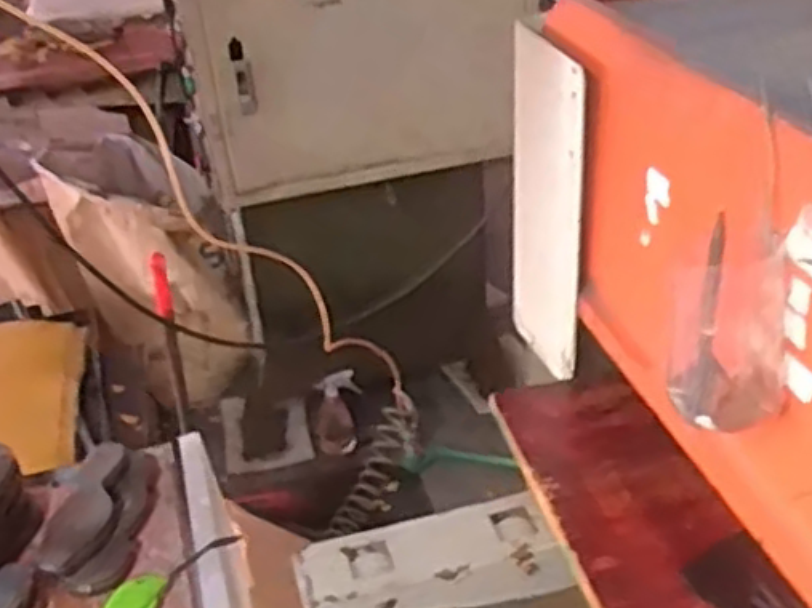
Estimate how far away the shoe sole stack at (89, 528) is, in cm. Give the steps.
Edges: (126, 448), (70, 592)
True size ≈ 18.1 cm
Size in the image = sqrt((126 - 70)^2 + (592 - 448)^2) = 155 px
Focal length ≈ 980 px
Depth = focal length * true size / size in the image = 980 * 18.1 / 155 = 114.4 cm
